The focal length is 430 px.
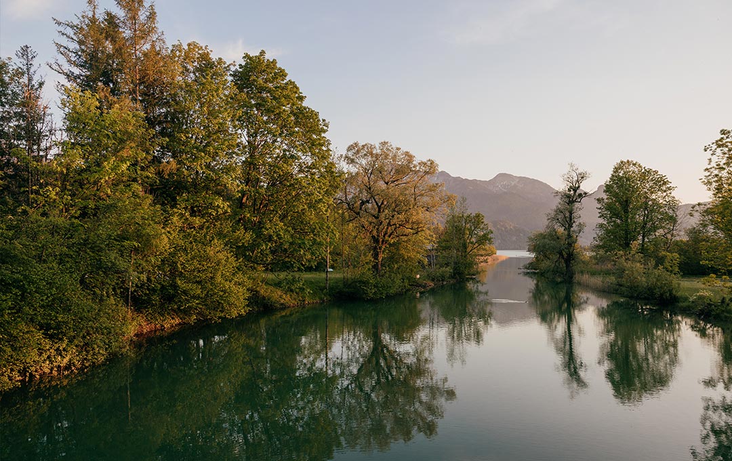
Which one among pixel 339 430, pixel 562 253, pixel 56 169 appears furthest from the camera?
pixel 562 253

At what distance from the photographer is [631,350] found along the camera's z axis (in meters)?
22.8

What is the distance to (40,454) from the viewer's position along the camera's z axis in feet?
36.1

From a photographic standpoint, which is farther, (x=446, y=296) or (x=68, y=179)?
(x=446, y=296)

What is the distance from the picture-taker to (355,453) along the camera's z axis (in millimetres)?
11039

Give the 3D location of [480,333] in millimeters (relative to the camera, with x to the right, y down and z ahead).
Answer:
(7425, 6636, 27562)

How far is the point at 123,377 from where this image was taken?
17516 mm

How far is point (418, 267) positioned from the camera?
5134 centimetres

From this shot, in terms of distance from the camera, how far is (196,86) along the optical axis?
26078 millimetres

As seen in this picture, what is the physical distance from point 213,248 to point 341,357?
9924mm

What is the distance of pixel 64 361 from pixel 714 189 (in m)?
31.7

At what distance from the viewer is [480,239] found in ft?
220

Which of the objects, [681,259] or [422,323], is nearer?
[422,323]

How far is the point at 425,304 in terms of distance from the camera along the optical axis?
40.3 metres

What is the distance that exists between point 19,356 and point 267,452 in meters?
9.61

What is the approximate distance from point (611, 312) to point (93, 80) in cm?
4105

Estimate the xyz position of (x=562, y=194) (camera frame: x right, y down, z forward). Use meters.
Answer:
(25.90, -4.68, 56.09)

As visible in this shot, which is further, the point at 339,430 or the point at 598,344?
the point at 598,344

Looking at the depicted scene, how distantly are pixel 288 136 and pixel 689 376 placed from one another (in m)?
26.9

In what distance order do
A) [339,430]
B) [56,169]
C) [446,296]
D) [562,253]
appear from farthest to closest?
[562,253], [446,296], [56,169], [339,430]

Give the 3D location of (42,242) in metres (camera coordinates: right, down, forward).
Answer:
(-11.57, 0.42, 15.24)

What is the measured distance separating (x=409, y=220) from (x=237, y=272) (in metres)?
21.1

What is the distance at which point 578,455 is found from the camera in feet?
35.9
